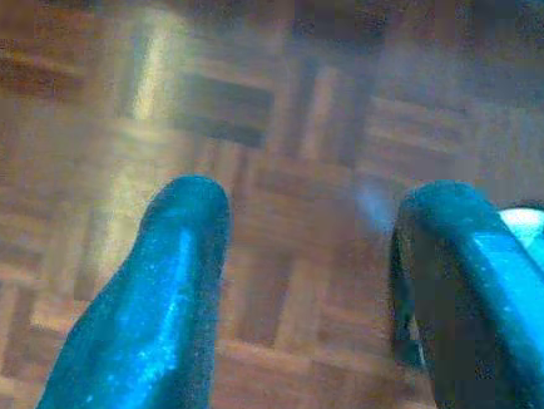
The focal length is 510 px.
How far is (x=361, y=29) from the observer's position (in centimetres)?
61.6

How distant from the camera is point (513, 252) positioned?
0.071 m

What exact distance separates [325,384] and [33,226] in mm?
438

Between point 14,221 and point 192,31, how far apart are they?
345 mm

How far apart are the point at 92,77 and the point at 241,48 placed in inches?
7.81

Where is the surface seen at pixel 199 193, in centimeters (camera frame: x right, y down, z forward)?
(-1.3, -0.2, 8.7)

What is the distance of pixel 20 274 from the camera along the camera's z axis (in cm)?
67.3

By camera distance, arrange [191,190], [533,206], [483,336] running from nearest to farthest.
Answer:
[483,336] → [191,190] → [533,206]

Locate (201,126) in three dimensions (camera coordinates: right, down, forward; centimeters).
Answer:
(-9.1, -10.1, 64.0)

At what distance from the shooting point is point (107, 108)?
25.39 inches

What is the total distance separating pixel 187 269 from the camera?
0.066 m

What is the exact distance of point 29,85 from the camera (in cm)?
64.9

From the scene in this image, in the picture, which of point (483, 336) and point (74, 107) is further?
point (74, 107)

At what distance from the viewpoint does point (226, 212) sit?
93mm

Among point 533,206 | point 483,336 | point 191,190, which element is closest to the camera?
point 483,336

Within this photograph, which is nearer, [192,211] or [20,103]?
[192,211]

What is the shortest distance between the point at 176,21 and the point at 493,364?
0.641 metres

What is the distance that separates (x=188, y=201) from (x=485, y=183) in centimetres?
60.9

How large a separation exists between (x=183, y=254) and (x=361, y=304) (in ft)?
1.985

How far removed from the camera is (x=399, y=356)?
25.42 inches

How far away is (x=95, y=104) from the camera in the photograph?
0.645 meters

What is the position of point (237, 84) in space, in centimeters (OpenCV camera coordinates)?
(-4.4, -15.3, 63.3)
